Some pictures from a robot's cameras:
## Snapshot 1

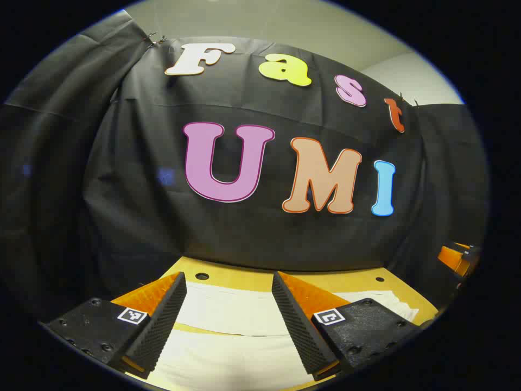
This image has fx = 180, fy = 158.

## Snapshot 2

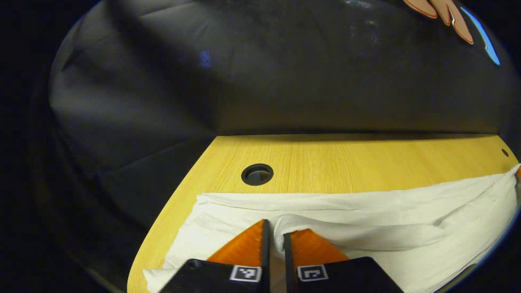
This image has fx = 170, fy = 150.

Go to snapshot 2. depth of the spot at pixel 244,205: 8.6 inches
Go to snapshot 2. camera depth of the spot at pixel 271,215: 7.8 inches
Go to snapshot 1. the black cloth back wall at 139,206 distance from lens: 21.2 inches
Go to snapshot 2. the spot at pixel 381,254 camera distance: 4.2 inches
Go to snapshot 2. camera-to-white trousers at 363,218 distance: 6.3 inches
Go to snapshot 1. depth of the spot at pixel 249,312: 14.1 inches
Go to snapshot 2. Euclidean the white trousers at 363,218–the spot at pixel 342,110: 9.1 inches
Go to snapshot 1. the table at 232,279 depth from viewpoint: 20.7 inches
